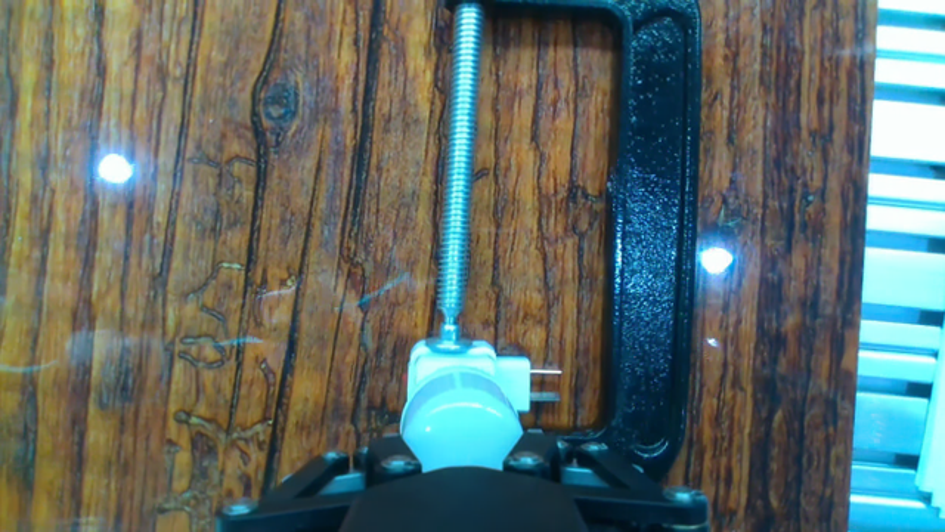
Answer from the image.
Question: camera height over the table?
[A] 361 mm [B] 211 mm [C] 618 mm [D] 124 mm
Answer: [A] 361 mm

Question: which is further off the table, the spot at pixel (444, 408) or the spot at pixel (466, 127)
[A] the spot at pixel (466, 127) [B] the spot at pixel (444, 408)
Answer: [B] the spot at pixel (444, 408)

